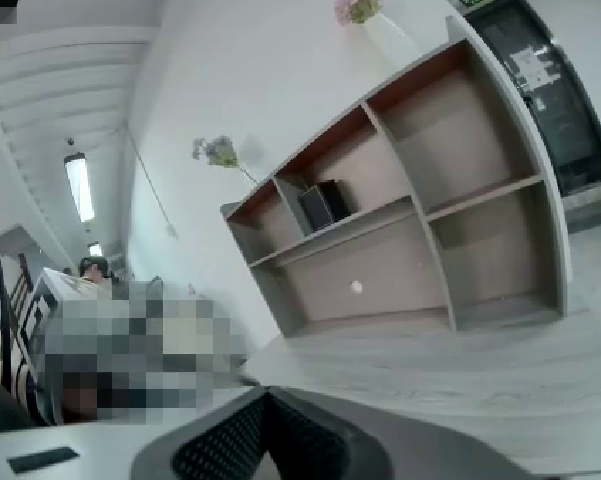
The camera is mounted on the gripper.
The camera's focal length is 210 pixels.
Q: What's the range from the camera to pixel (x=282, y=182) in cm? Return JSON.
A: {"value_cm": 59}
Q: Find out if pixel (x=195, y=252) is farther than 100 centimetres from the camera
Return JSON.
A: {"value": true}
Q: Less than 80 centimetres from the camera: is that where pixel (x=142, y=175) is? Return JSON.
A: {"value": false}
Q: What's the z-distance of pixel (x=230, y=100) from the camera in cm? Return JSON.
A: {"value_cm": 77}
